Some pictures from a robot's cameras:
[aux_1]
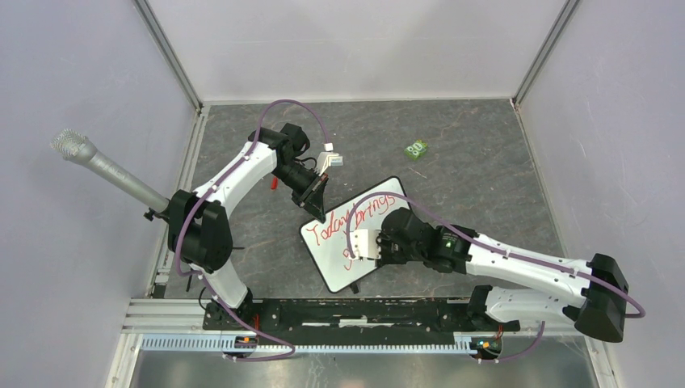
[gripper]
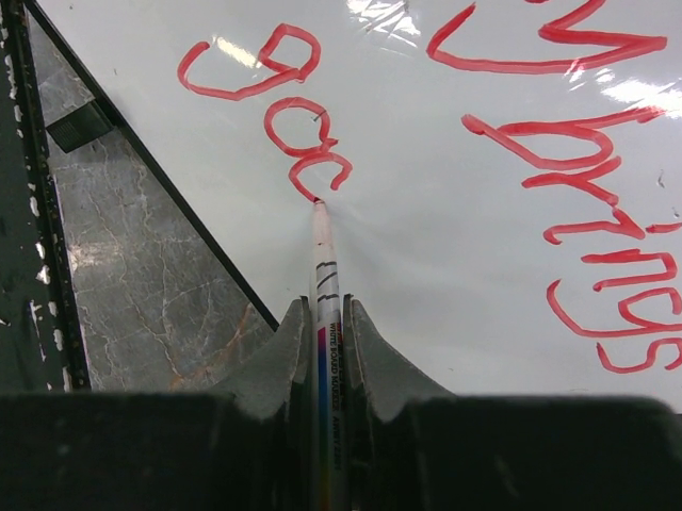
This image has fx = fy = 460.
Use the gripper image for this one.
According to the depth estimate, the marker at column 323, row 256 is 16.3 cm from the camera.
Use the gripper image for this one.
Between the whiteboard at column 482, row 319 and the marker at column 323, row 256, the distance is 8.3 cm.
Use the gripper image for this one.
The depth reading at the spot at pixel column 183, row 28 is 16.5 cm.
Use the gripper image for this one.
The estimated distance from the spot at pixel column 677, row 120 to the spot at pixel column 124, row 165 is 22.2 cm.
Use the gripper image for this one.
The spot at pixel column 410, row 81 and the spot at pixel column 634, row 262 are 10.4 cm apart.
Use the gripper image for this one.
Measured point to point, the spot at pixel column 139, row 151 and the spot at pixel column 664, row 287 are 21.8 cm apart.
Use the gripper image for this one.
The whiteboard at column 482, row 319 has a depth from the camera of 20.2 cm.
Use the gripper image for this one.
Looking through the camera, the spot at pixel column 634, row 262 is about 16.8 cm away.
